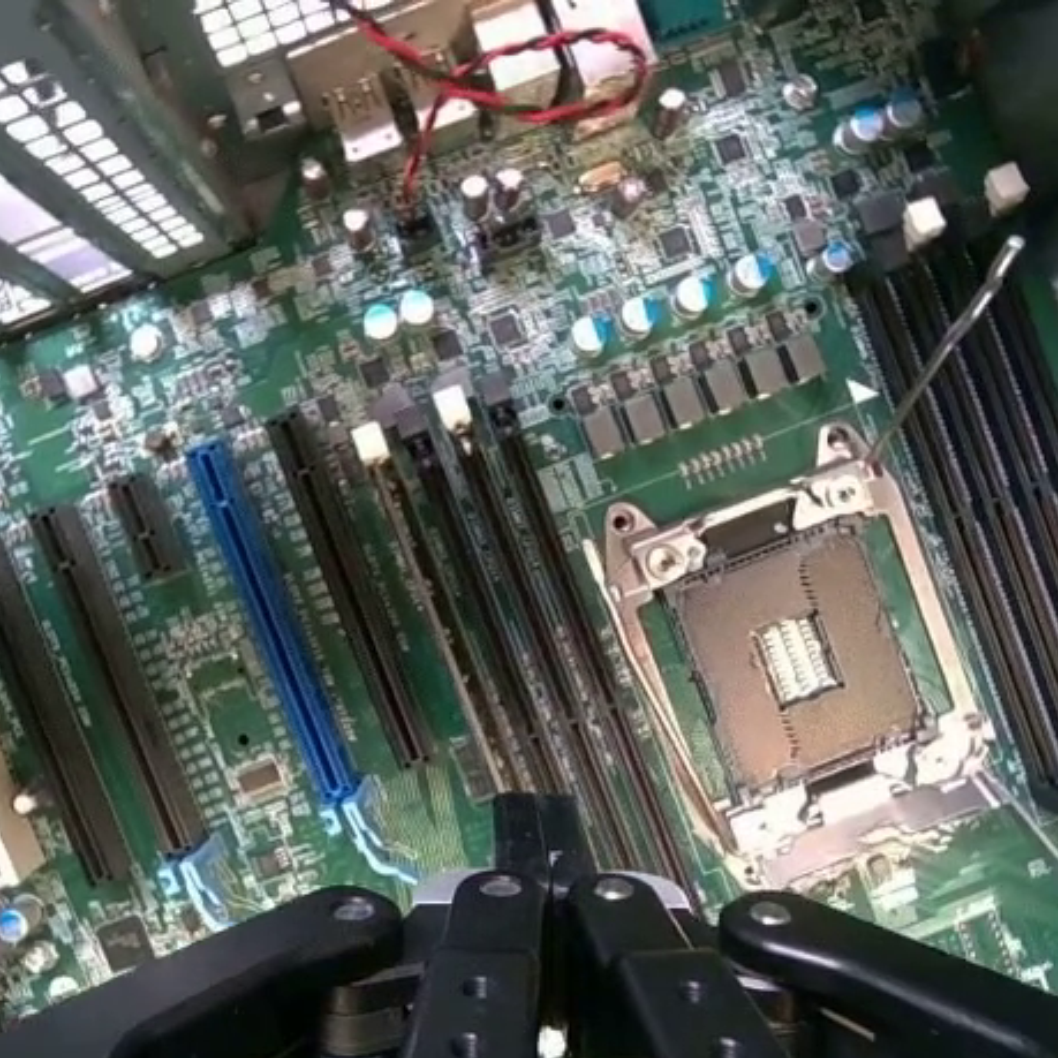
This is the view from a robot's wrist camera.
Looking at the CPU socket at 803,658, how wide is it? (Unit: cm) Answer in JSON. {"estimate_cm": 7.6}
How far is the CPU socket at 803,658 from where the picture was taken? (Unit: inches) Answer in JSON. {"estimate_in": 8.8}
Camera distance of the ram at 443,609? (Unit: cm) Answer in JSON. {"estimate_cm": 22.2}
